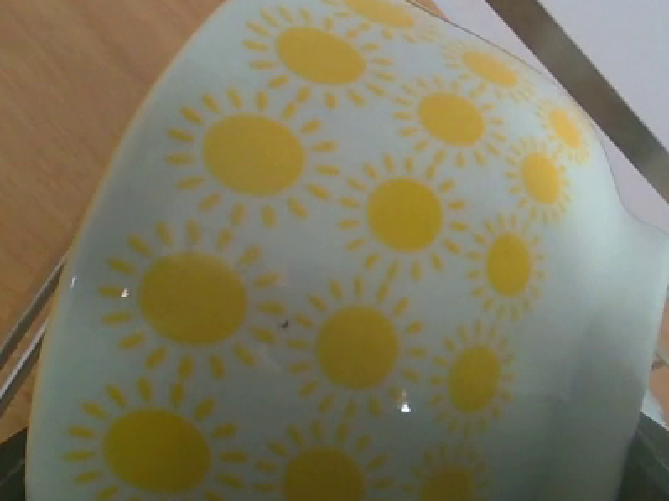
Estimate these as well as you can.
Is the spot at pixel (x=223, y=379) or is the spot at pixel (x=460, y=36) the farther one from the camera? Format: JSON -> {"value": "spot at pixel (x=460, y=36)"}
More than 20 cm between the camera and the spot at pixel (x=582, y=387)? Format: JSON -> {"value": false}
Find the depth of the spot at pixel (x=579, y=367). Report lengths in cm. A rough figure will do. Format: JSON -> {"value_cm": 7}
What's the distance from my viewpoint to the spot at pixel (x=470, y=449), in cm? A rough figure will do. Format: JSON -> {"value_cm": 7}
